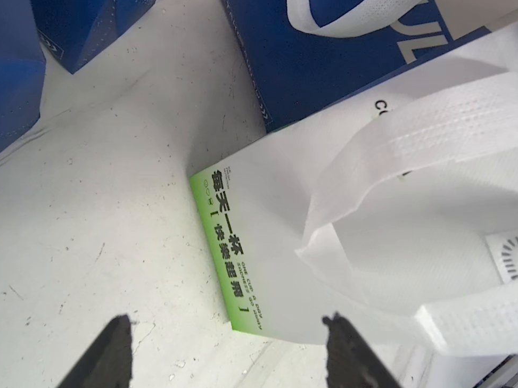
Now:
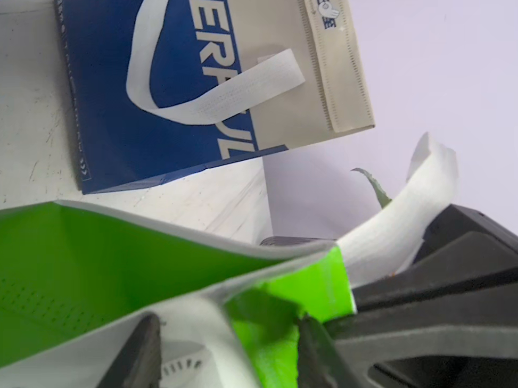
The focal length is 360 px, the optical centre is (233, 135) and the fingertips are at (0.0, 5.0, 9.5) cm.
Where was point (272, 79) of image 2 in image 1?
out of view
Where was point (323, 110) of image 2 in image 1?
out of view
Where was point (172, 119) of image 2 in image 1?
[339, 35]
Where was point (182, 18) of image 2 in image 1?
out of view
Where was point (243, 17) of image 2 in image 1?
out of view
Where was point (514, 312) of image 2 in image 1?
out of view
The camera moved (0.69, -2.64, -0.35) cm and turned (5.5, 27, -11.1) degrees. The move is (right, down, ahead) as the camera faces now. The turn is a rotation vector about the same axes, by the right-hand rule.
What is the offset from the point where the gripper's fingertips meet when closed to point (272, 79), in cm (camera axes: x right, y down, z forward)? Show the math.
Match in image 1: out of view, so can't triangulate
Depth by eye: about 25.7 cm
Right of the camera: about 2.8 cm
Down from the camera: about -3.7 cm
Offset = (right, down, depth) - fingertips = (2.8, -3.7, 25.7) - (0.0, 5.0, 9.5) = (2.8, -8.7, 16.2) cm
Between the fingers? no
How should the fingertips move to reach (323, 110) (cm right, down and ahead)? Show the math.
Match in image 1: out of view, so can't triangulate
Depth by eye: about 26.2 cm
Right of the camera: about 6.6 cm
Down from the camera: about -1.6 cm
Offset = (right, down, depth) - fingertips = (6.6, -1.6, 26.2) - (0.0, 5.0, 9.5) = (6.6, -6.6, 16.7) cm
Between the fingers? no
